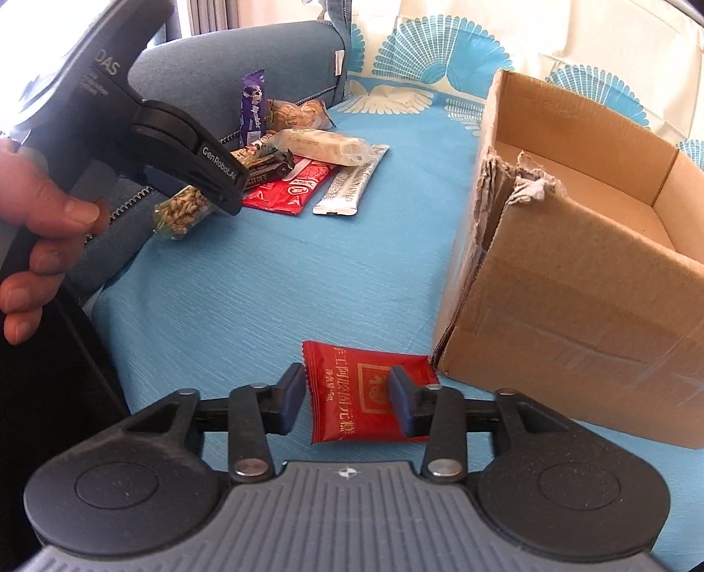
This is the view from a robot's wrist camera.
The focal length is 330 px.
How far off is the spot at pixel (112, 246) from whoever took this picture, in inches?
about 8.8 inches
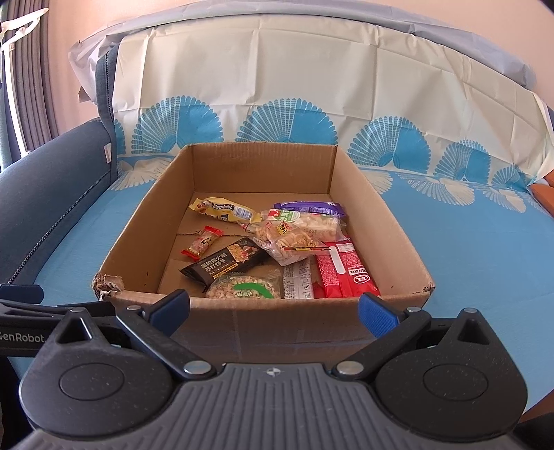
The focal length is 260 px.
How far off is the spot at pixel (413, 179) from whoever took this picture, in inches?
about 25.6 inches
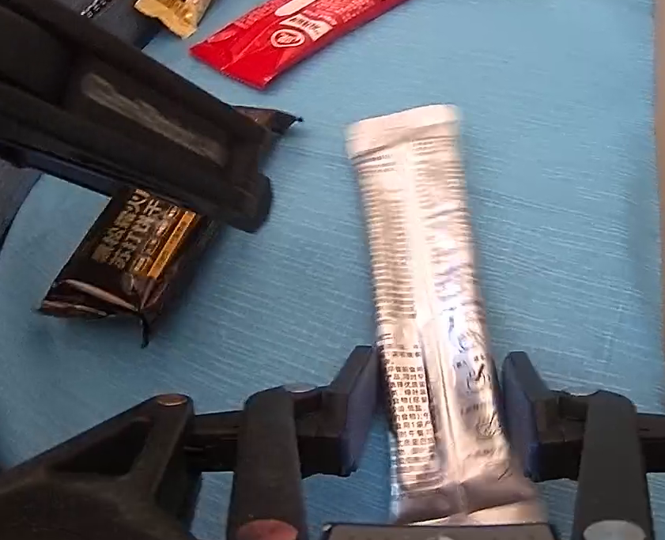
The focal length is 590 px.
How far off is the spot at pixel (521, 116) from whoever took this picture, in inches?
about 9.2 inches
